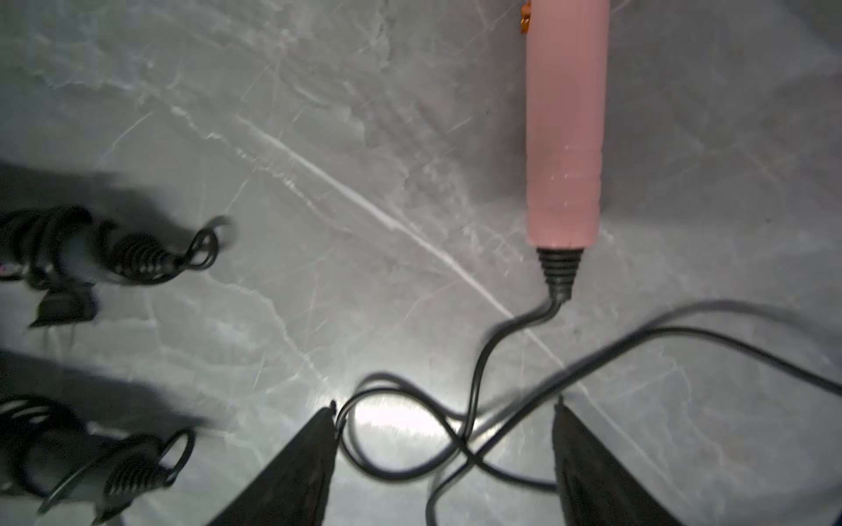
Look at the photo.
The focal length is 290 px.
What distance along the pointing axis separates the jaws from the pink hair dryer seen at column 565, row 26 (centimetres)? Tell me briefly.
The pink hair dryer is 8.6 cm ahead.
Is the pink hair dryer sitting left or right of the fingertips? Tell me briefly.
I'd say right.
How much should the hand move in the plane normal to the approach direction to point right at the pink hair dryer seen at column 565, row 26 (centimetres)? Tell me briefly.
The gripper should go 5.2 cm right and 11.3 cm up.
